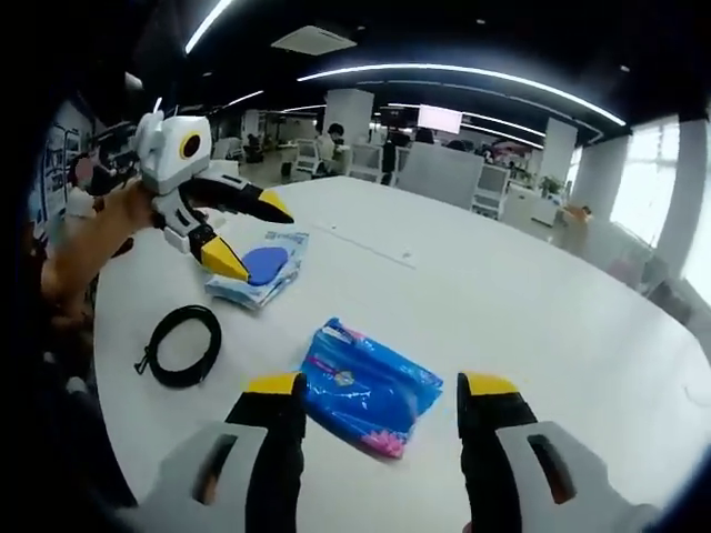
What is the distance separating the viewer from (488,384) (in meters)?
0.09

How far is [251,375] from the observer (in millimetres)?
213

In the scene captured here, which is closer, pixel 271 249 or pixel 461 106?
pixel 271 249

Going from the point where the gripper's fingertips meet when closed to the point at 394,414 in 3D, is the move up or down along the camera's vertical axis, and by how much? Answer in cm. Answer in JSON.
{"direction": "down", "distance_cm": 6.5}

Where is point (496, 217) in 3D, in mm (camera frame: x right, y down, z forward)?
(1328, -603, 2346)

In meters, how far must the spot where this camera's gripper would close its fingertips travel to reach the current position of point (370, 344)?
0.09

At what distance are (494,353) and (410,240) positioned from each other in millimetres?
341

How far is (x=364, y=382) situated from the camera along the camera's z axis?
194 mm

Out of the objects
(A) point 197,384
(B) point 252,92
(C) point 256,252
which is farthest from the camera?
(B) point 252,92

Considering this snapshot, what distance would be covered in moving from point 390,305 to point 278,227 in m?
0.36

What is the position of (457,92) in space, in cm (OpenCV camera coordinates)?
(168.8, -376.5, 369.8)

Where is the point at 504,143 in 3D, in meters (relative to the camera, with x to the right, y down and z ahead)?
(2.842, -2.834, 4.117)

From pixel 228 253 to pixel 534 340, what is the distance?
0.43m

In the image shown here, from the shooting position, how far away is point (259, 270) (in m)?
0.35

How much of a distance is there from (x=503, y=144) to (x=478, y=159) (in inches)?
171.35

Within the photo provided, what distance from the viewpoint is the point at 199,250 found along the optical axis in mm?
158

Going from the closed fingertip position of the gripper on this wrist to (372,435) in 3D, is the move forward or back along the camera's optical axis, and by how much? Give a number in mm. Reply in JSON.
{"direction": "forward", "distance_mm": 35}

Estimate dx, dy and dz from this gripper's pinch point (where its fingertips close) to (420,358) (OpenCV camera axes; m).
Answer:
(0.042, 0.051, 0.143)

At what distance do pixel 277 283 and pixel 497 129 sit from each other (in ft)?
18.27

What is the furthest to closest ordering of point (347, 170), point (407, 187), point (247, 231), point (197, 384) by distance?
point (347, 170) → point (407, 187) → point (247, 231) → point (197, 384)

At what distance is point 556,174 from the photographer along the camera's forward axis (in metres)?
3.93

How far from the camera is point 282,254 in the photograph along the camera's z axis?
0.41 metres

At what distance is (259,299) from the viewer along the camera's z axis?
0.29 meters

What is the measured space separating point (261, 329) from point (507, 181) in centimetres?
261.9

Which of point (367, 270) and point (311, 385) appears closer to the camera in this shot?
point (311, 385)

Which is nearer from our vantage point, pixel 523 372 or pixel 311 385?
pixel 311 385

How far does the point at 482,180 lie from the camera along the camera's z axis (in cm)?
223.9
